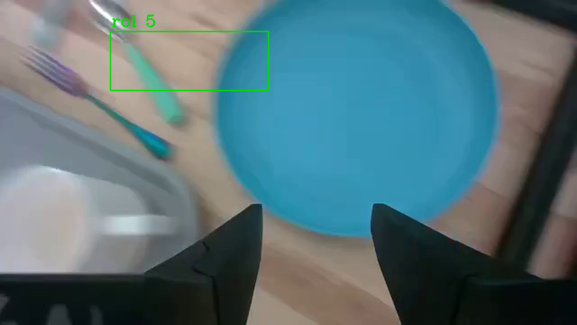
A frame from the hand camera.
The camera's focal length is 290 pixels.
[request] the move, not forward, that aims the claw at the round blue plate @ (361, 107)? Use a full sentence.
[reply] Before approaching the round blue plate @ (361, 107), the arm must first move 6.5 centimeters to the right and 0.3 centimeters up.
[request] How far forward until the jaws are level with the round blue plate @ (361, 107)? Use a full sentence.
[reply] The remaining forward travel before the fingers are even with the round blue plate @ (361, 107) is 21.1 centimeters.
